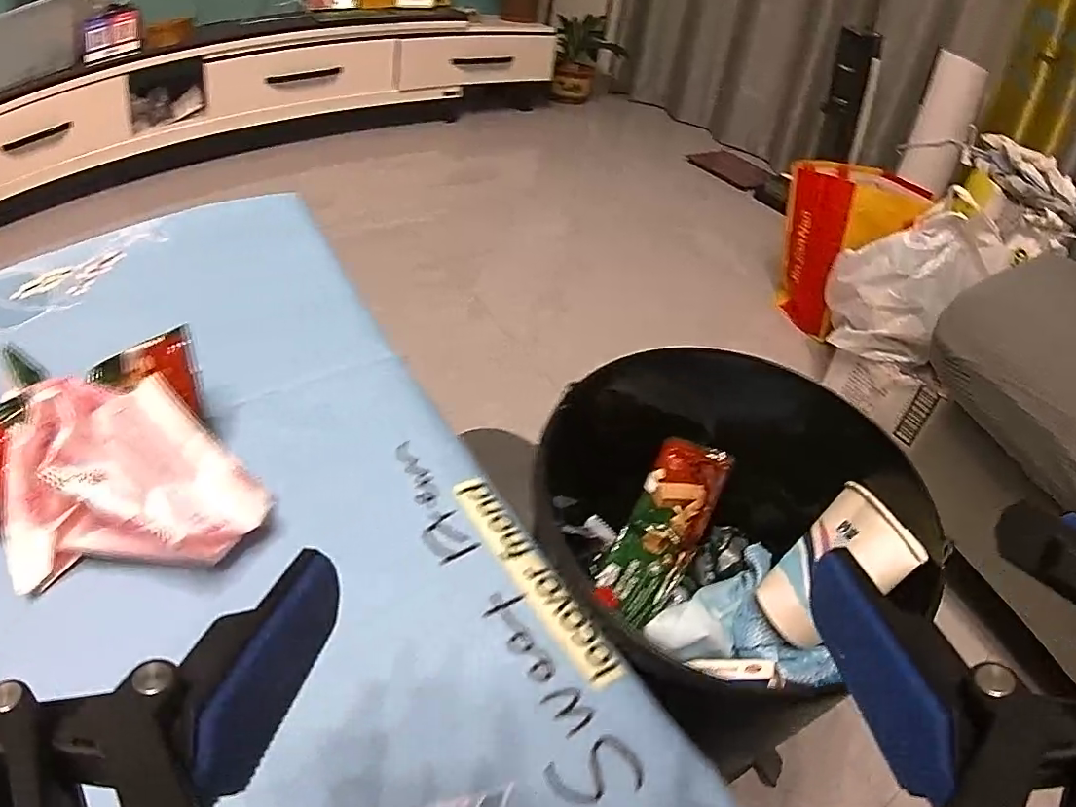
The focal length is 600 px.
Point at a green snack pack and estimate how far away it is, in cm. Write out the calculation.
Pixel: (665, 533)
Edge pixels: (631, 513), (696, 548)
Apparent span = sqrt((696 - 631)**2 + (548 - 513)**2) = 74 px
Real span ~ 4.6 cm
Distance from the camera = focal length * real span / apparent span = 600 * 4.6 / 74 = 37.3 cm
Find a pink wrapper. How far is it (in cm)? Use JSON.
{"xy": [120, 485], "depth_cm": 18.2}
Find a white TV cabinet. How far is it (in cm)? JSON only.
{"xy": [246, 95], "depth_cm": 139.7}
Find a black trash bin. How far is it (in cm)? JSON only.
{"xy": [597, 397], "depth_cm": 32.8}
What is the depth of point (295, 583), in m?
0.093
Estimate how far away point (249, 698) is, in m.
0.071
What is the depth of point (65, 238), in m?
1.094
